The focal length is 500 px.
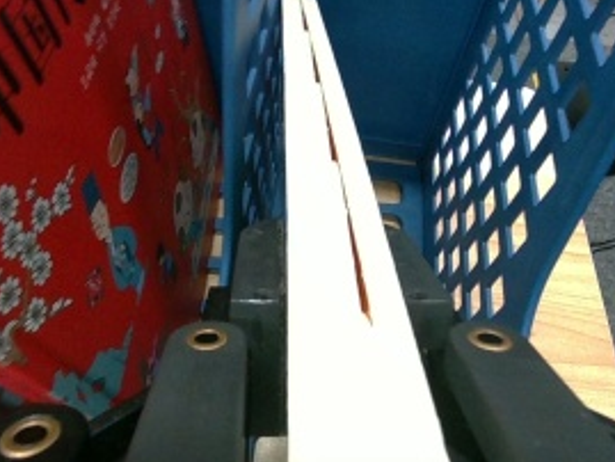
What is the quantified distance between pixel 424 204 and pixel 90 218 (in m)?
0.187

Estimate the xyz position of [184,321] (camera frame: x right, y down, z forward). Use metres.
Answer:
(-0.052, 0.038, 0.204)

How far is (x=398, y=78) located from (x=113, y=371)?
188 millimetres

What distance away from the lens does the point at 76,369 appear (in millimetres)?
117

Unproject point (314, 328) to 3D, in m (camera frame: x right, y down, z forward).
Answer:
(0.001, 0.013, 0.069)

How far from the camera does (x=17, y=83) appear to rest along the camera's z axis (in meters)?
0.091

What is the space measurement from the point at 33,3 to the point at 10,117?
0.025 meters

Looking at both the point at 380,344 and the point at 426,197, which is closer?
the point at 380,344

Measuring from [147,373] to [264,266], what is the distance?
0.097m

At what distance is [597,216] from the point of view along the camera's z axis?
1055 millimetres

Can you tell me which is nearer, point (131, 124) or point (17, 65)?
point (17, 65)

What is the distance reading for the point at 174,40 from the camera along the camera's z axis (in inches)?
7.41

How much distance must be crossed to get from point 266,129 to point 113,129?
0.057 metres

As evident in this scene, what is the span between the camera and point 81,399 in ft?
0.391

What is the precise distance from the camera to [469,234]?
0.624 feet

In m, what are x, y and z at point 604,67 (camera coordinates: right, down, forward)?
(0.066, -0.036, 0.113)

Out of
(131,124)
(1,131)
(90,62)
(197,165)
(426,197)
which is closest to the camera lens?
(1,131)

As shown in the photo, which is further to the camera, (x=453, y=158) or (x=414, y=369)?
(x=453, y=158)

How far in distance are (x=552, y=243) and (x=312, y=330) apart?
0.270 ft

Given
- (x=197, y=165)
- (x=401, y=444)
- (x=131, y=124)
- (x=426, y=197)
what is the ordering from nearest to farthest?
1. (x=401, y=444)
2. (x=131, y=124)
3. (x=197, y=165)
4. (x=426, y=197)

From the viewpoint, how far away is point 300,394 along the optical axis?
0.201 feet

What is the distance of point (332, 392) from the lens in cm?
6.2

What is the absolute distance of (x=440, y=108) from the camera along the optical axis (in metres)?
0.255
